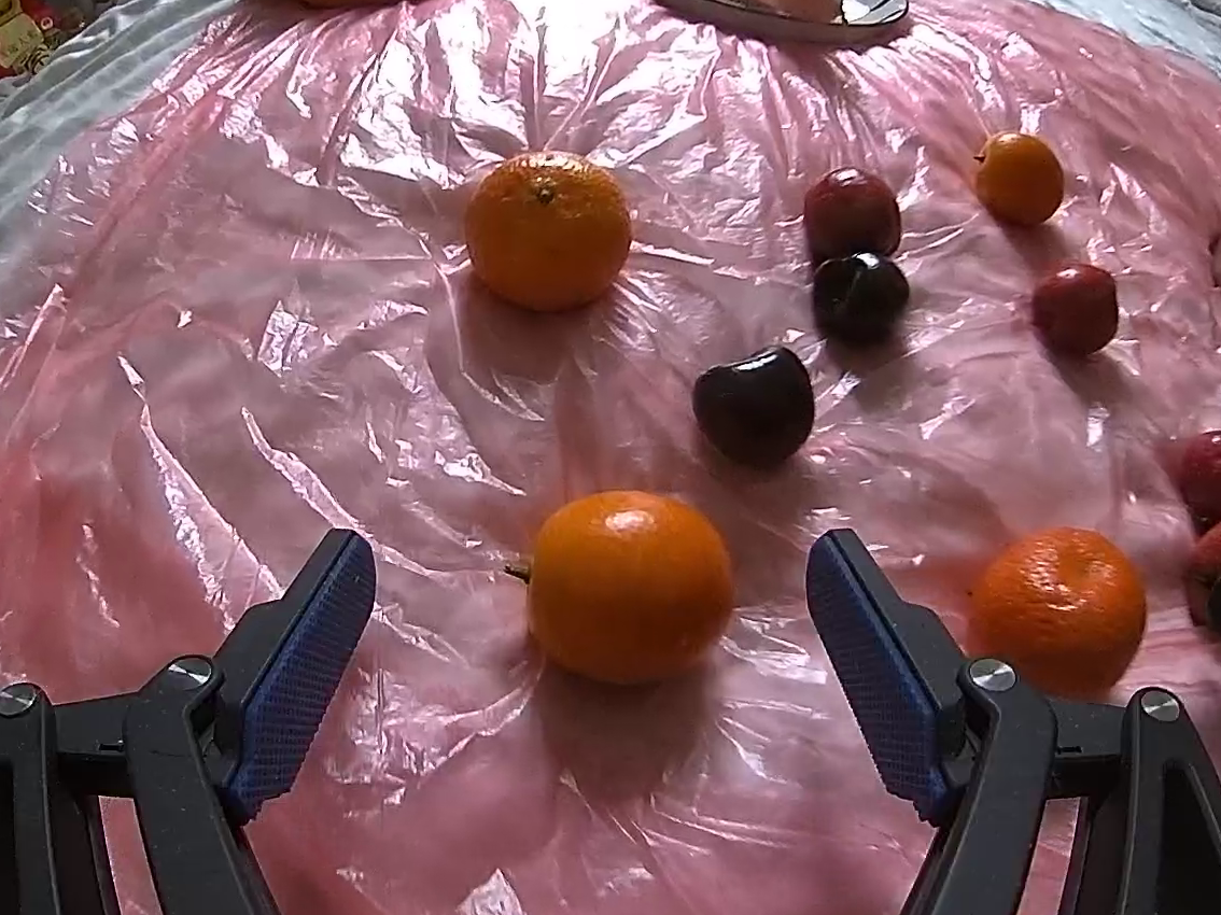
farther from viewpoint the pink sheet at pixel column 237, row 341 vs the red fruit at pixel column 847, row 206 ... the red fruit
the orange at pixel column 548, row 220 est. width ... 0.043 meters
